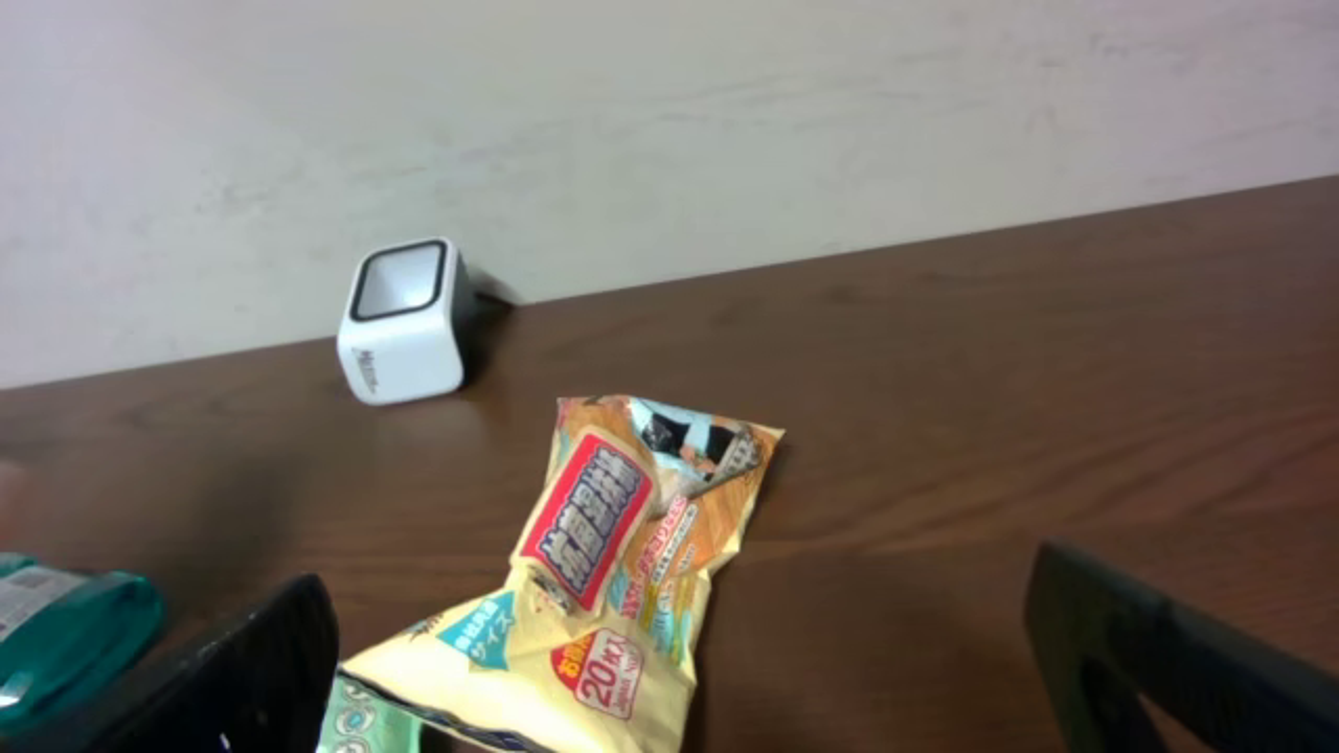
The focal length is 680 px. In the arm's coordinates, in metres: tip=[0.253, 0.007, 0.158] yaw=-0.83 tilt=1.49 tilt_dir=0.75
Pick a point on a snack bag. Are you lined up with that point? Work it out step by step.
Snack bag: pixel (609, 565)
Where the gripper would land if lowered vertically: below the picture
Offset right in the picture: about -0.047 m
Offset up in the picture: about 0.146 m
Picture right, in the arm's axes = (cos(yaw), sin(yaw)) = (cos(-0.83), sin(-0.83)) = (0.675, -0.738)
Picture up, in the arm's axes = (-sin(yaw), cos(yaw)) = (0.738, 0.675)
Move = offset right * picture right + offset up * picture up = -0.047 * (0.675, -0.738) + 0.146 * (0.738, 0.675) = (0.076, 0.133) m
Goal = tip + move = (0.253, 0.007) + (0.076, 0.133) = (0.329, 0.140) m
Length of the move = sqrt(0.076^2 + 0.133^2) = 0.153 m
Lined up (within 0.02 m)? 0.153 >= 0.02, so no
